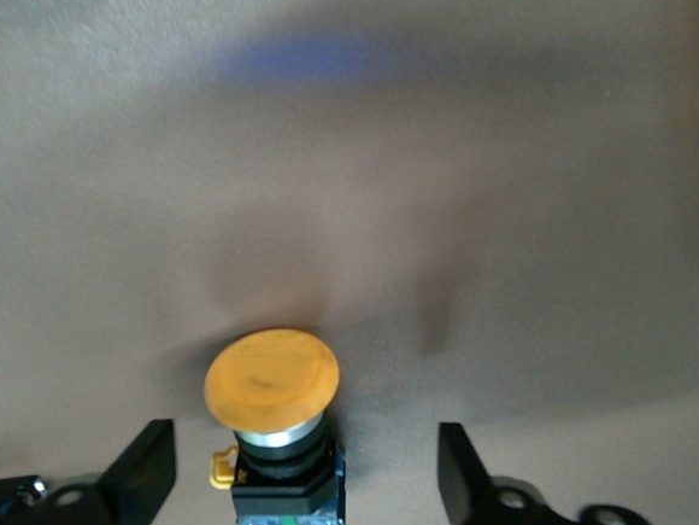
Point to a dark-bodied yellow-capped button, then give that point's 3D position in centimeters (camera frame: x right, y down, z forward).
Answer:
[272, 379], at (-2.2, 3.4, 13.6)

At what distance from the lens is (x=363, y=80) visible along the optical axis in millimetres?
117

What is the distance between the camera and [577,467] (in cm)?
18.0

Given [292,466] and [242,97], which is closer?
[242,97]

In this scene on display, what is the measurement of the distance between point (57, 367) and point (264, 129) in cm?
11.3

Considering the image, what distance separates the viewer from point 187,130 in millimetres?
123

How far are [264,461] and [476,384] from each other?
0.075 metres

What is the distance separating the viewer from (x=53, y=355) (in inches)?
6.21

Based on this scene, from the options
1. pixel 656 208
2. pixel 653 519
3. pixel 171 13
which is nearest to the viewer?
pixel 171 13

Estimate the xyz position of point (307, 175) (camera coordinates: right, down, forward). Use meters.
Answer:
(-0.011, -0.024, 0.128)

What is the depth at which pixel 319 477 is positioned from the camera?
14.6cm

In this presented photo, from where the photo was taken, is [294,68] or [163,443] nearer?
[294,68]

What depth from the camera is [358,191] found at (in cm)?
13.0

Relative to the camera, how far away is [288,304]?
0.147 meters

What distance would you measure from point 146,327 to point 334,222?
0.073 m

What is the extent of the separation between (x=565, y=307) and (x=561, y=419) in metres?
0.048

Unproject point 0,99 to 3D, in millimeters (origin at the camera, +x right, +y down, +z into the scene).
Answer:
(-91, -42, 119)

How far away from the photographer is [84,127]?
0.401ft
